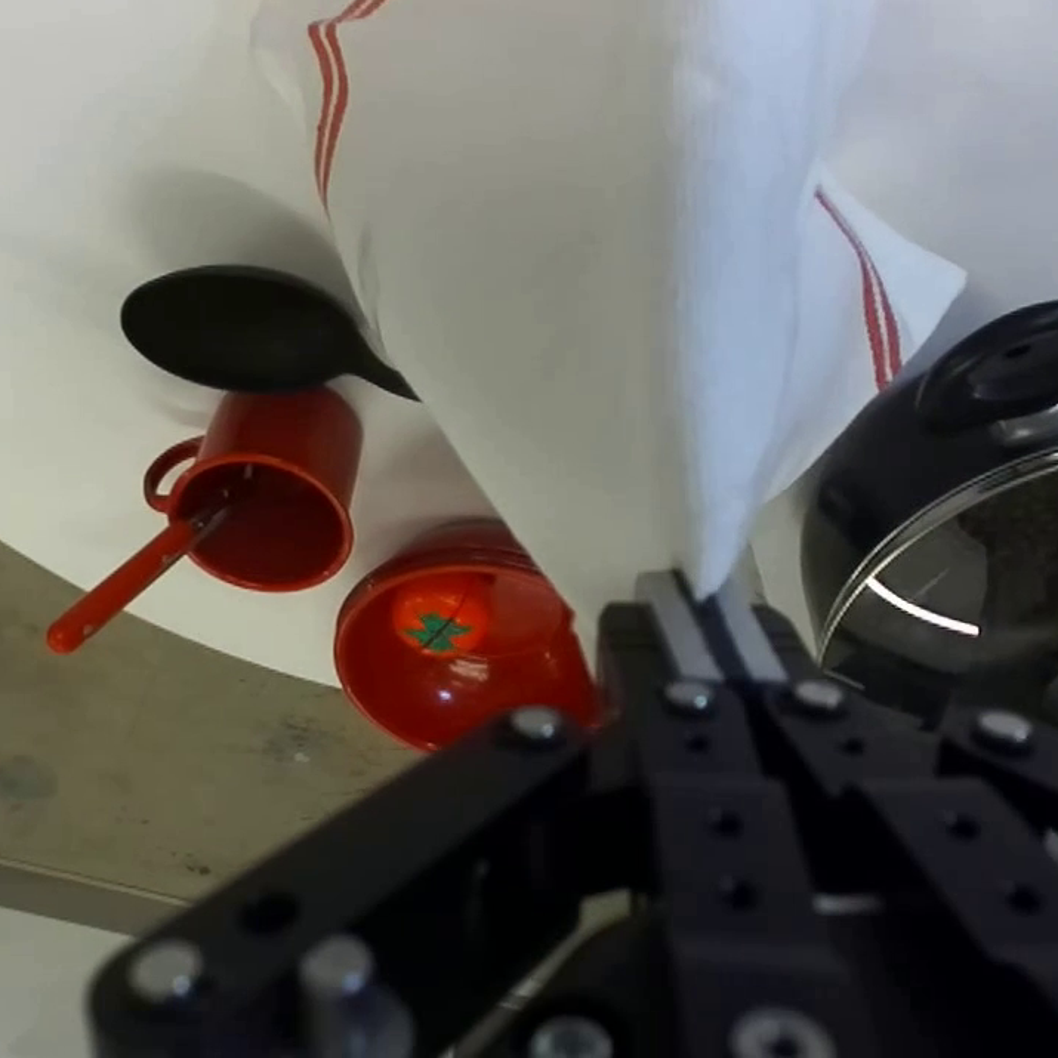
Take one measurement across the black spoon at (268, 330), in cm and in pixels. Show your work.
Real size: about 6.1 cm
Edge pixels: (266, 391), (271, 269)
Size in pixels = sqrt((271 - 266)^2 + (391 - 269)^2) = 122 px
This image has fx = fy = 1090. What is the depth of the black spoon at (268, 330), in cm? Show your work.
Depth = focal length * real size / size in pixels = 1090 * 6.1 / 122 = 54.5 cm
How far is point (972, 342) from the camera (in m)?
0.41
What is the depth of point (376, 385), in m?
0.55
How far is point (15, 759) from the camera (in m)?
2.07
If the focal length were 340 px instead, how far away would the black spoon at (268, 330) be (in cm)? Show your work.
Depth = focal length * real size / size in pixels = 340 * 6.1 / 122 = 17.0 cm
